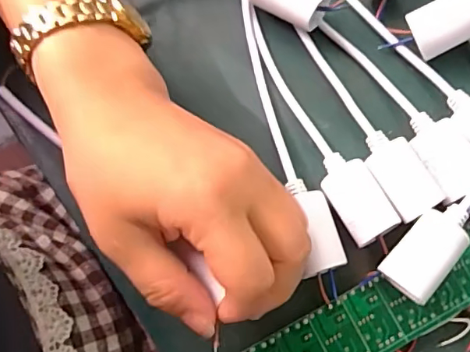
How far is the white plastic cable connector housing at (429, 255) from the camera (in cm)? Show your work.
Opposite edges: (457, 208), (392, 285)
Actual span ~ 5.4 cm
Span in the image = sqrt((457 - 392)**2 + (285 - 208)**2) = 101 px
Focal length ~ 510 px
Depth = focal length * actual span / span in the image = 510 * 5.4 / 101 = 27.3 cm
